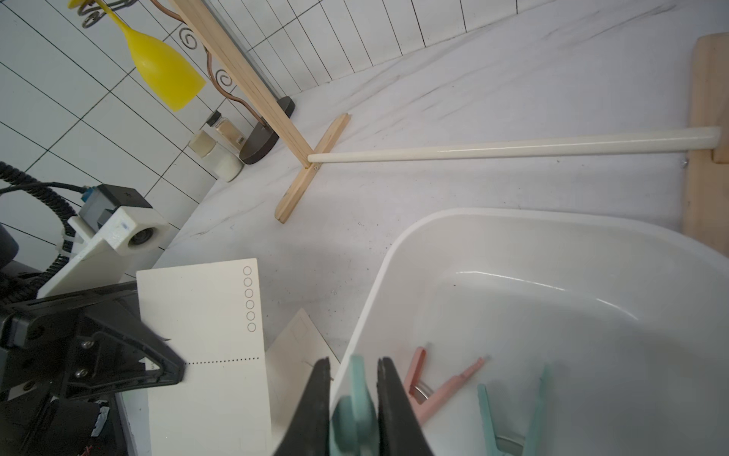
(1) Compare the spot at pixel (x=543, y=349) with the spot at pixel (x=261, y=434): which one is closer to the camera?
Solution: The spot at pixel (x=543, y=349)
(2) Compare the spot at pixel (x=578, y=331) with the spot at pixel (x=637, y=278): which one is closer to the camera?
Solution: The spot at pixel (x=637, y=278)
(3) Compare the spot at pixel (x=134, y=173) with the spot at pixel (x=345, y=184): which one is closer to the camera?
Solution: The spot at pixel (x=345, y=184)
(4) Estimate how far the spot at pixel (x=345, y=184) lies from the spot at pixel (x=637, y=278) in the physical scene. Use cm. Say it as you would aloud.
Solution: Thirty centimetres
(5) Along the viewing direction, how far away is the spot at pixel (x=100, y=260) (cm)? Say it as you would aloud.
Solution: Twenty centimetres
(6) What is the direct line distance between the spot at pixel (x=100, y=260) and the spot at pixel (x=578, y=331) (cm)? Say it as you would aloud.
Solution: Thirty-four centimetres
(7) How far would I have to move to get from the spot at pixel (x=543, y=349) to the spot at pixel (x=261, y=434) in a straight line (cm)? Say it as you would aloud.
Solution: Twenty centimetres
